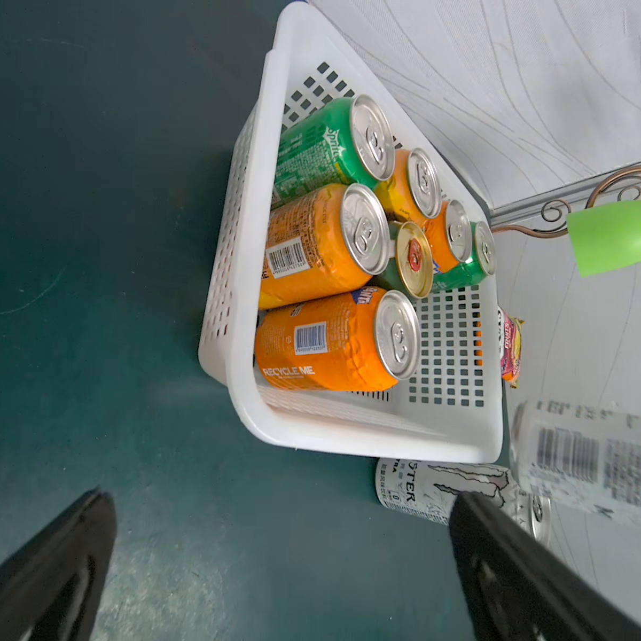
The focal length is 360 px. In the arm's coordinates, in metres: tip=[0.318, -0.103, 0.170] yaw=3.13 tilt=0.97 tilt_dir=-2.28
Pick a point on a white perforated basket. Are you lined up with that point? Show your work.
White perforated basket: pixel (436, 419)
Spot straight below the gripper: (95, 450)
Offset right in the image: about 0.331 m
Offset up in the image: about 0.005 m
Image right, in the arm's axes = (cos(yaw), sin(yaw)) = (cos(3.13), sin(3.13)) = (-1.000, 0.012)
Image up, in the arm's axes = (-sin(yaw), cos(yaw)) = (-0.012, -1.000)
Move = offset right * image right + offset up * image up = 0.331 * (-1.000, 0.012) + 0.005 * (-0.012, -1.000) = (-0.331, -0.001) m
Goal = tip + move = (0.318, -0.103) + (-0.331, -0.001) = (-0.013, -0.104) m
Distance to move = sqrt((-0.331)^2 + (-0.001)^2) = 0.331 m
Lined up (within 0.02 m)? 0.331 >= 0.02, so no
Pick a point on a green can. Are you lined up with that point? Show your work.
Green can: pixel (337, 148)
Spot straight below the gripper: (95, 450)
Offset right in the image: about 0.091 m
Offset up in the image: about 0.172 m
Image right, in the arm's axes = (cos(yaw), sin(yaw)) = (cos(3.13), sin(3.13)) = (-1.000, 0.012)
Image up, in the arm's axes = (-sin(yaw), cos(yaw)) = (-0.012, -1.000)
Move = offset right * image right + offset up * image up = 0.091 * (-1.000, 0.012) + 0.172 * (-0.012, -1.000) = (-0.093, -0.171) m
Goal = tip + move = (0.318, -0.103) + (-0.093, -0.171) = (0.225, -0.274) m
Distance to move = sqrt((-0.093)^2 + (-0.171)^2) = 0.195 m
Lined up (within 0.02 m)? 0.195 >= 0.02, so no
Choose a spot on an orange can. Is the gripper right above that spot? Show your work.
Orange can: pixel (337, 343)
Spot straight below the gripper: (95, 450)
Offset right in the image: about 0.104 m
Offset up in the image: about 0.058 m
Image right, in the arm's axes = (cos(yaw), sin(yaw)) = (cos(3.13), sin(3.13)) = (-1.000, 0.012)
Image up, in the arm's axes = (-sin(yaw), cos(yaw)) = (-0.012, -1.000)
Move = offset right * image right + offset up * image up = 0.104 * (-1.000, 0.012) + 0.058 * (-0.012, -1.000) = (-0.105, -0.057) m
Goal = tip + move = (0.318, -0.103) + (-0.105, -0.057) = (0.213, -0.160) m
Distance to move = sqrt((-0.105)^2 + (-0.057)^2) = 0.119 m
Lined up (within 0.02 m)? 0.119 >= 0.02, so no
